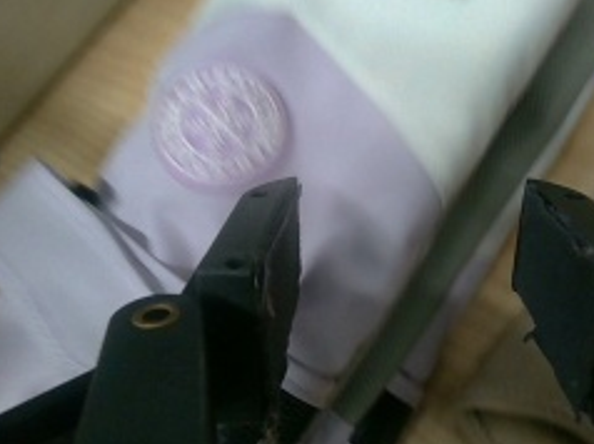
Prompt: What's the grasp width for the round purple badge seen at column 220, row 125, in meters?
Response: Looks like 0.025m.

